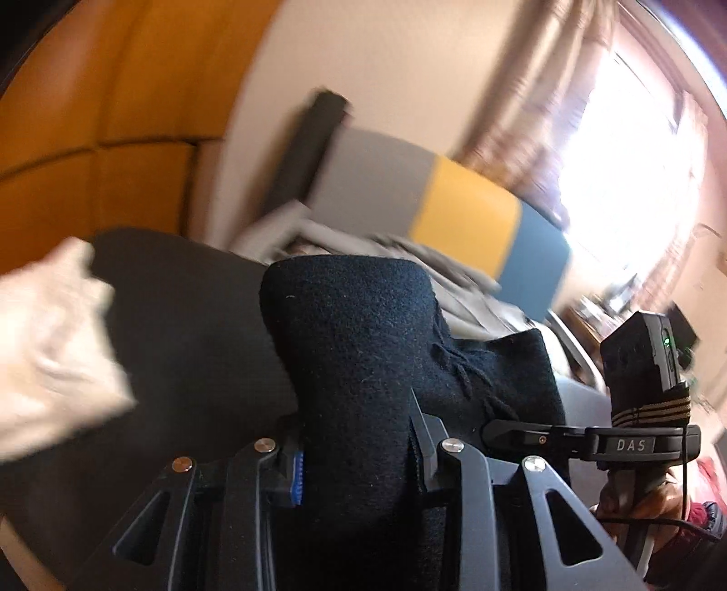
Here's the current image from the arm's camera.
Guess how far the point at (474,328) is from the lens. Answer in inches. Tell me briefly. The depth of the point at (474,328) is 30.5 inches.
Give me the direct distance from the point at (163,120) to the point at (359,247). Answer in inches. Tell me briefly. distance from the point at (163,120) to the point at (359,247) is roughly 30.2 inches
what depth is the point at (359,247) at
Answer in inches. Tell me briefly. From the viewpoint of this photo, the point at (359,247) is 32.3 inches away.
